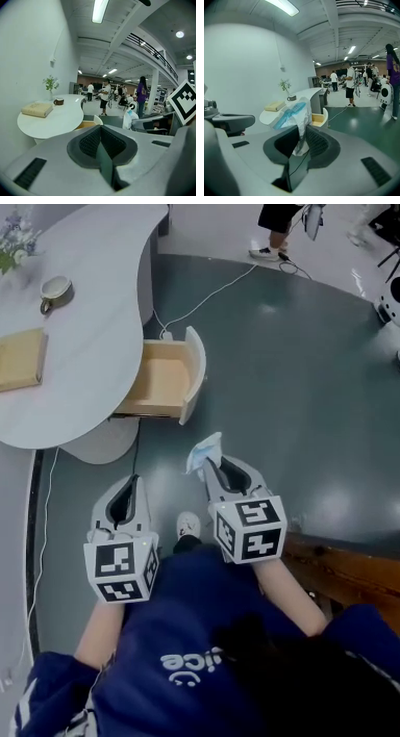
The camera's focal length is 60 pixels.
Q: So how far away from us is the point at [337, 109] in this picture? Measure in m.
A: In this image, the depth of the point at [337, 109] is roughly 1.52 m.
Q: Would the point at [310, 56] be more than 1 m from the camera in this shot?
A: yes
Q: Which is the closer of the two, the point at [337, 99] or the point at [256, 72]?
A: Between the point at [337, 99] and the point at [256, 72], the lens is nearest to the point at [256, 72].
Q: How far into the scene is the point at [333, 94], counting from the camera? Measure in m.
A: The image puts the point at [333, 94] at a depth of 3.19 m.
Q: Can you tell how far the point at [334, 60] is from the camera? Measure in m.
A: The range from the camera to the point at [334, 60] is 4.12 m.
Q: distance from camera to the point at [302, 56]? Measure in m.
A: Looking through the camera, the point at [302, 56] is about 1.61 m away.
